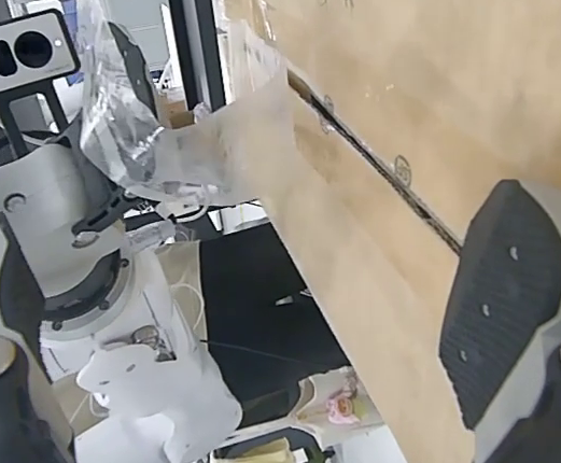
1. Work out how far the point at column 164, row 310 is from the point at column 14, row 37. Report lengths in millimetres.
208 mm
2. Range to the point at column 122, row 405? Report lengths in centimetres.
40.2 cm
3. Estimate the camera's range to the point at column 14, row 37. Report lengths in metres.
0.248 m
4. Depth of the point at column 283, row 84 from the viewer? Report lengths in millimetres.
250 mm
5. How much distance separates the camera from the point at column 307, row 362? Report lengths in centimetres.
93.7 cm
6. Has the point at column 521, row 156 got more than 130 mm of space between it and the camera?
No
